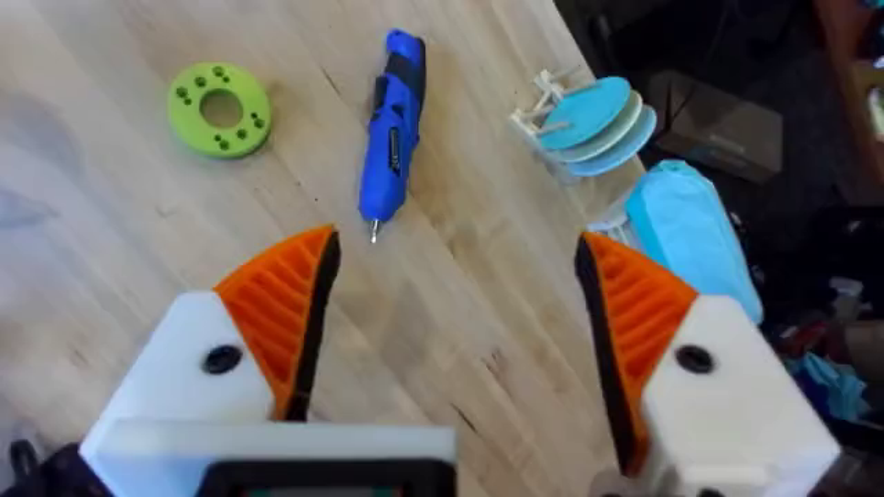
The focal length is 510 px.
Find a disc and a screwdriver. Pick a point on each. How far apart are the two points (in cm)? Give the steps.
Disc: pixel (218, 108), depth ~ 48.1 cm
Screwdriver: pixel (394, 126), depth ~ 51.5 cm
Difference in the image plane ~ 16.3 cm
Depth difference = 51.5 - 48.1 = 3.4 cm
Straight-line distance = sqrt(difference in the image plane**2 + depth difference**2) = sqrt(16.3**2 + 3.4**2) = 16.7 cm
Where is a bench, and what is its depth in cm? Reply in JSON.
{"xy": [112, 181], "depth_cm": 44.6}
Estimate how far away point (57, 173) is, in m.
0.430
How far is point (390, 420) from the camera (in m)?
0.548
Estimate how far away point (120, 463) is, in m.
0.122
